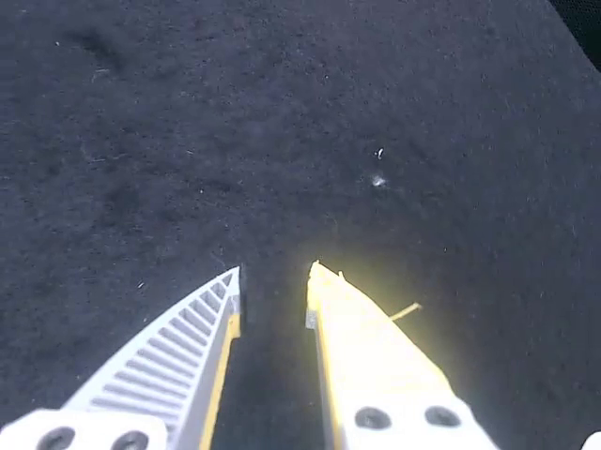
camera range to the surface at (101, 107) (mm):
189
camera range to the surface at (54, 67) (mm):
187
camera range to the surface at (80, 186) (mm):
175
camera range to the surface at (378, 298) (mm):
211
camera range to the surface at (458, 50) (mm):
299
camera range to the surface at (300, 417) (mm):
178
